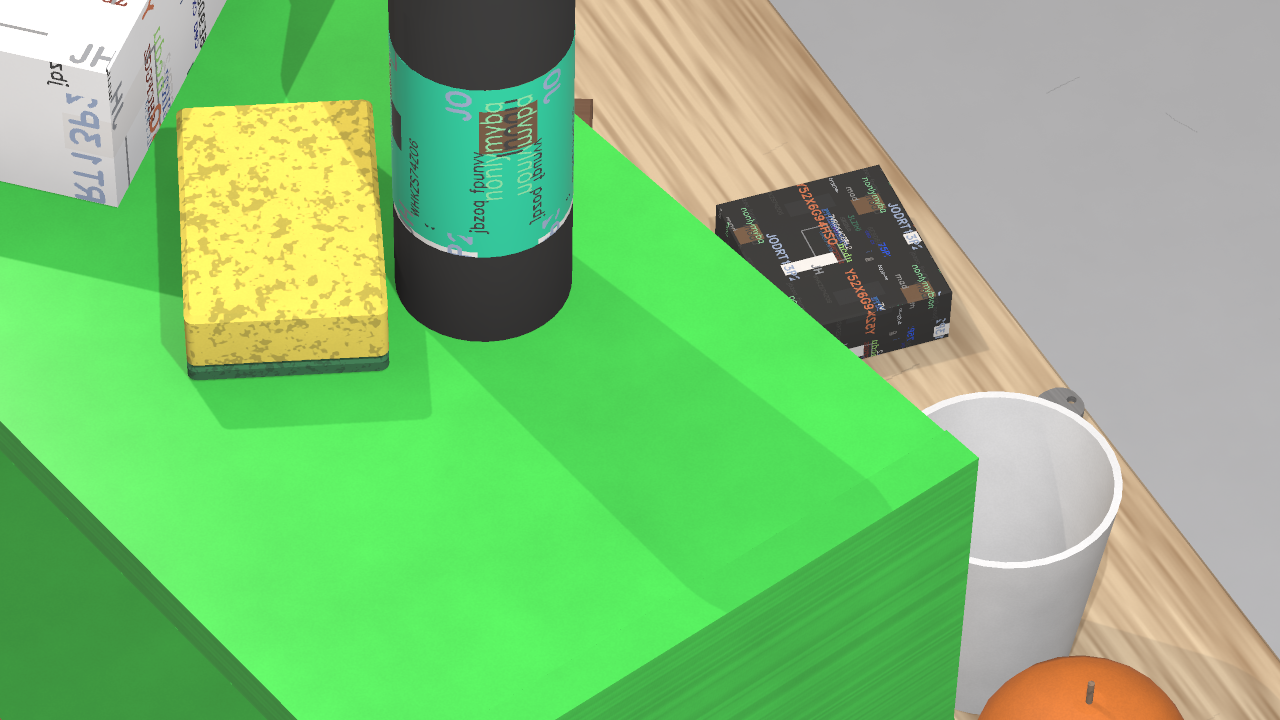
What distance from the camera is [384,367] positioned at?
1690mm

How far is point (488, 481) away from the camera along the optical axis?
165.8 centimetres

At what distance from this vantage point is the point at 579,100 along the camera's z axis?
2.11 metres

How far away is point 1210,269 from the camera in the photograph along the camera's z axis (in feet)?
10.41

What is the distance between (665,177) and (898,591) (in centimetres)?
46.6

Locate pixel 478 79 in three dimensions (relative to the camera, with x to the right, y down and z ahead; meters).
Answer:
(-0.051, -0.089, 1.615)

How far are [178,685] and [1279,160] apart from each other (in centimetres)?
148.0

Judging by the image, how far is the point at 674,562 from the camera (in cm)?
163.5

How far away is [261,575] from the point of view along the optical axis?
162.8 cm

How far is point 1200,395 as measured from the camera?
3.10 m

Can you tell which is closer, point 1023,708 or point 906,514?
point 906,514

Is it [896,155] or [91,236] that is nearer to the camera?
[91,236]

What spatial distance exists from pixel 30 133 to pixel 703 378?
0.24 metres

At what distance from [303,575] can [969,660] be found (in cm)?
35.3

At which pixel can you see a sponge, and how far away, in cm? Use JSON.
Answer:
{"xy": [281, 240], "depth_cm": 169.1}

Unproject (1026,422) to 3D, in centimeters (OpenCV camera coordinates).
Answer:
(14.5, 2.3, 190.4)

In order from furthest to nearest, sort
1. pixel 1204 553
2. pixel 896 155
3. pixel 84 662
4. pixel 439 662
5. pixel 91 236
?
pixel 896 155 > pixel 1204 553 > pixel 84 662 > pixel 91 236 > pixel 439 662

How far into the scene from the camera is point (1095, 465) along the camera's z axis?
1889 millimetres
